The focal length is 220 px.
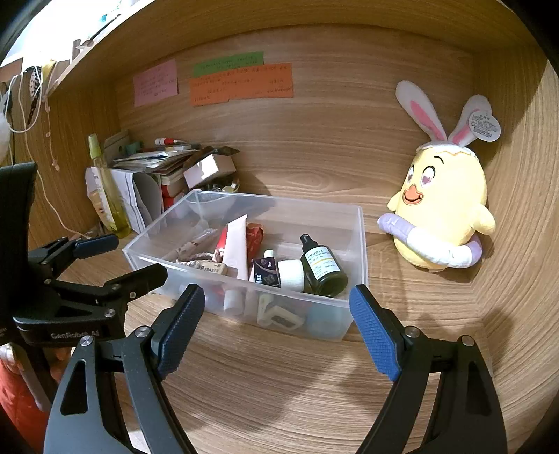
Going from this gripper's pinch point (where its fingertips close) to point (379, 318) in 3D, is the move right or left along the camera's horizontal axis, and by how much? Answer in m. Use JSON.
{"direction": "right", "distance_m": 0.044}

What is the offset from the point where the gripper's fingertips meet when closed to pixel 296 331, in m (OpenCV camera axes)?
(0.020, 0.063, 0.072)

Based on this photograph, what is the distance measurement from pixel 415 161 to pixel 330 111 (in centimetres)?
15.5

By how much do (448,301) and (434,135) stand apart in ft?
0.78

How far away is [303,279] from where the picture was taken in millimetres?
228

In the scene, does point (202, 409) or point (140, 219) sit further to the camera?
point (140, 219)

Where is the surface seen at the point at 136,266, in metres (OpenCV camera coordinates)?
(-0.167, 0.041, 0.220)

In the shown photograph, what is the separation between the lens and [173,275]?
201 millimetres

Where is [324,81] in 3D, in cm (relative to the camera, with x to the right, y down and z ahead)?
(7.8, -24.1, 27.7)

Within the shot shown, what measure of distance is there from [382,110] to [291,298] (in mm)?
312

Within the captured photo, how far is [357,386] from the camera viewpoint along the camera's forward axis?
0.15 metres

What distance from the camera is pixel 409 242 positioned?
0.21 meters

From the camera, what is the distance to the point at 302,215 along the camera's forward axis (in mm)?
298

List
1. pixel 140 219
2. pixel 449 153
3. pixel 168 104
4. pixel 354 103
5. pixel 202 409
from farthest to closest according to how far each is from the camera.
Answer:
pixel 168 104 → pixel 140 219 → pixel 354 103 → pixel 449 153 → pixel 202 409

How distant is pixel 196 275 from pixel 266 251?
12.1cm

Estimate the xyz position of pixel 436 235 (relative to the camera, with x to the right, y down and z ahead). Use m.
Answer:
(0.183, 0.003, 0.197)

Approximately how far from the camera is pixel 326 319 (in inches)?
6.71

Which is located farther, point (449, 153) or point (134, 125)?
point (134, 125)

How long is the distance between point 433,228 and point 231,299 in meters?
0.23

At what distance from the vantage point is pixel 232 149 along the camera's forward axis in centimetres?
37.1

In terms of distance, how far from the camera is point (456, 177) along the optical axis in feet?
0.58

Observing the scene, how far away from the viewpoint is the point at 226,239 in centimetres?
29.4

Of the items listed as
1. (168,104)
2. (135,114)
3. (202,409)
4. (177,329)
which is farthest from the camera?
(135,114)

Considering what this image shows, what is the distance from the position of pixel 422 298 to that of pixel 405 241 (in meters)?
0.08

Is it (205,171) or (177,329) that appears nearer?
(177,329)

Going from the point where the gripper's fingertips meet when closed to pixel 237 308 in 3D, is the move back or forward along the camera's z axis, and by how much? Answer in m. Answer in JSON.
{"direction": "forward", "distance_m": 0.072}

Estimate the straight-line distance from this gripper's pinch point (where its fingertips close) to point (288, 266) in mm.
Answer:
108
